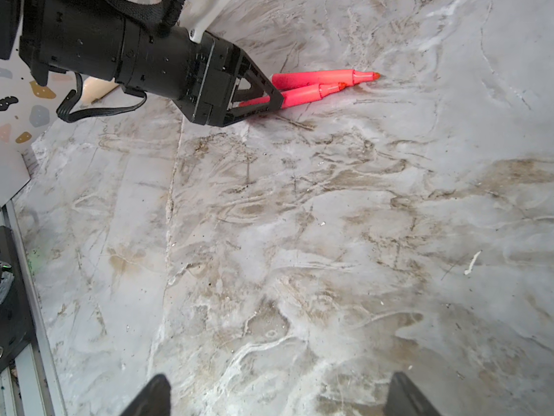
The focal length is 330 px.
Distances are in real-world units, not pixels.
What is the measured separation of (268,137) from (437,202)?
0.579 feet

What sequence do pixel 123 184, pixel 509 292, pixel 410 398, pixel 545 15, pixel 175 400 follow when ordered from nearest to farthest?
1. pixel 410 398
2. pixel 509 292
3. pixel 175 400
4. pixel 545 15
5. pixel 123 184

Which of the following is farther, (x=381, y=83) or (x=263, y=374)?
(x=381, y=83)

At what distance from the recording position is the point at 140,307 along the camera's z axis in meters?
0.310

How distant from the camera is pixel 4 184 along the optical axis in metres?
0.486

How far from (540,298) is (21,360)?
1.496ft

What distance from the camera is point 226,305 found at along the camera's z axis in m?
0.276

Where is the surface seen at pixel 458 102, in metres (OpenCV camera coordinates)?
(0.155, -0.084, 0.278)

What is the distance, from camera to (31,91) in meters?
0.582

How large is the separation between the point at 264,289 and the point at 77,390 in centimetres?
19.3

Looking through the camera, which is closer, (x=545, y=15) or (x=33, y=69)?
(x=33, y=69)

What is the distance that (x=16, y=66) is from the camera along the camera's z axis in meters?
0.552

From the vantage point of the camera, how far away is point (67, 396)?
298 mm

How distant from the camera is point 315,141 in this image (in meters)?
0.319

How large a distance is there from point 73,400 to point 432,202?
13.50 inches

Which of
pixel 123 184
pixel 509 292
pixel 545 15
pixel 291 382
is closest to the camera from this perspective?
pixel 509 292

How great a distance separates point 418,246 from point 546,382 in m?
0.097

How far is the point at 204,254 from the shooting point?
30.9cm

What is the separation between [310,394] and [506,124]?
23.8 cm

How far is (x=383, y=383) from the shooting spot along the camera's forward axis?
20.8 centimetres

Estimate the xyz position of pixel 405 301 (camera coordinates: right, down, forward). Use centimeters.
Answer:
(8.8, 6.0, 22.5)

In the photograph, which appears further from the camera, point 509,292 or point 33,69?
point 33,69

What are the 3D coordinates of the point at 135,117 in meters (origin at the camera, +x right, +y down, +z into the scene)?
(-0.201, -0.120, 0.466)
